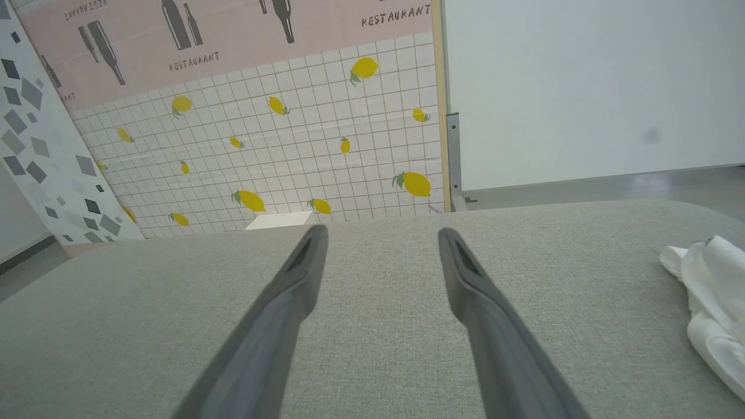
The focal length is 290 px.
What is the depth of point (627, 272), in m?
0.26
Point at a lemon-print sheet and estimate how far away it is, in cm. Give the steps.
Location: (270, 138)
Endpoints: (251, 67), (271, 213)
Size in the image = sqrt((271 - 251)^2 + (213 - 67)^2) = 147 px
Physical size ≈ 47.9 cm
Distance from the camera = focal length * physical size / size in the image = 290 * 47.9 / 147 = 94.5 cm
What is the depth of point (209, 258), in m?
0.41
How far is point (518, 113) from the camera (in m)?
0.94
